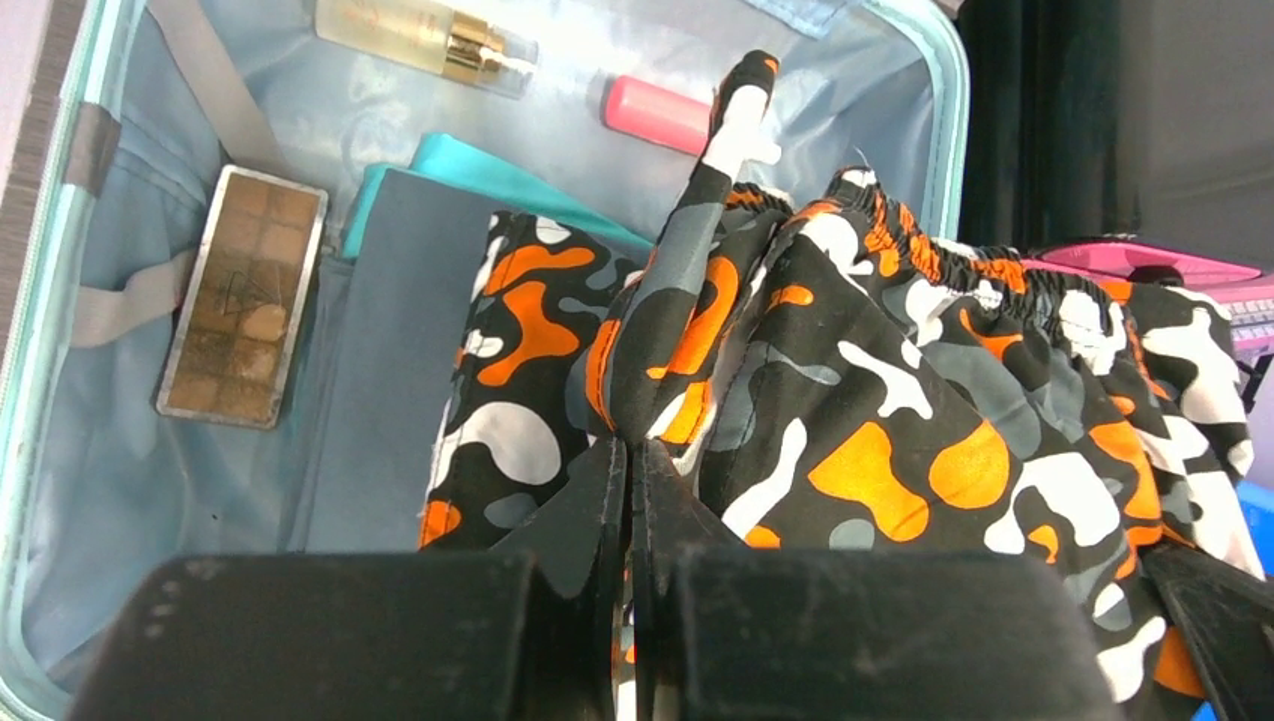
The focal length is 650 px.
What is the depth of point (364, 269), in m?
0.310
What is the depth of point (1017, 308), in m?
0.225
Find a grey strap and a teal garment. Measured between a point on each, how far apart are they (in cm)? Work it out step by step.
Grey strap: at (197, 48), depth ~ 28.0 cm
Teal garment: at (452, 164), depth ~ 34.4 cm
Difference in the image plane ~ 10.0 cm
Depth difference = 34.4 - 28.0 = 6.4 cm
Total distance = sqrt(difference in the image plane**2 + depth difference**2) = sqrt(10.0**2 + 6.4**2) = 11.9 cm
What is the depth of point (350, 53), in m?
0.365
